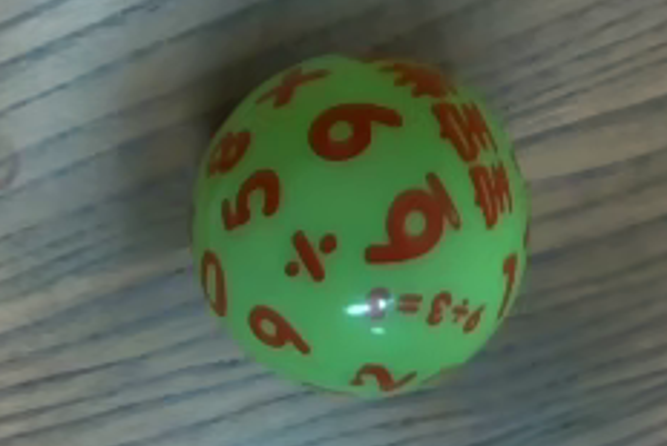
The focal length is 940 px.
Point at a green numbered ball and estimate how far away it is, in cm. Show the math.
Location: (363, 188)
Opposite edges: (347, 388), (374, 61)
Span in pixels = √((374 − 347)² + (388 − 61)²) = 328 px
Real span ≈ 5.7 cm
Depth = focal length × real span / span in pixels = 940 × 5.7 / 328 = 16.3 cm
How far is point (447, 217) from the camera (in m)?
0.15
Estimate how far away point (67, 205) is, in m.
0.22
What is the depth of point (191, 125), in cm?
21.4
